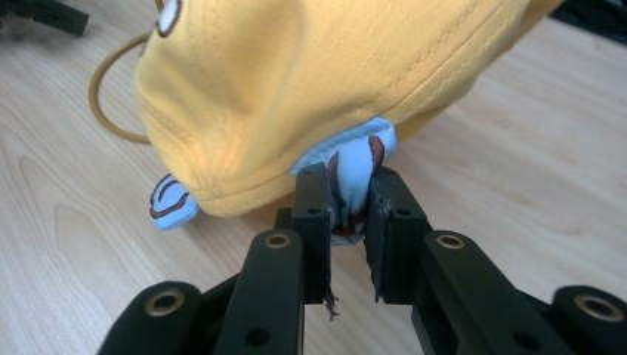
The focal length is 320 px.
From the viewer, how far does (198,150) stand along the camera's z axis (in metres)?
0.116

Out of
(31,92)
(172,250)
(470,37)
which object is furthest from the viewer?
(31,92)

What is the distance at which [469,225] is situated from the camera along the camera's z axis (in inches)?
8.39

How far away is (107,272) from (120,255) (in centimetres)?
1.2

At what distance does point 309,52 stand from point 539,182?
0.217m

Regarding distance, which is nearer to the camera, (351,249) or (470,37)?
(470,37)

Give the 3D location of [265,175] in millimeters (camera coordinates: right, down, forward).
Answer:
(-16, -1, 110)

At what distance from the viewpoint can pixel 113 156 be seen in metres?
0.238

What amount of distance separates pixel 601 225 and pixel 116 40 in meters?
0.438

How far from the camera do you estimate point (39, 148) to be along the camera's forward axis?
24.1 centimetres

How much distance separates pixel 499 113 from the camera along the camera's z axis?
27.5 centimetres

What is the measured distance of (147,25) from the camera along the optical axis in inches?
13.09

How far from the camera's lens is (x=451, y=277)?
0.193 feet

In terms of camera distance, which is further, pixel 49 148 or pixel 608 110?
pixel 608 110

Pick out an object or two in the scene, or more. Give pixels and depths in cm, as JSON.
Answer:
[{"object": "cap", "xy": [311, 80], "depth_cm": 9.9}]

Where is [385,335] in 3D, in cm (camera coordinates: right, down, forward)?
(3.9, 8.6, 17.4)

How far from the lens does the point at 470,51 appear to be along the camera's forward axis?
105mm

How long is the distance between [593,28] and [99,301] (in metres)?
1.922
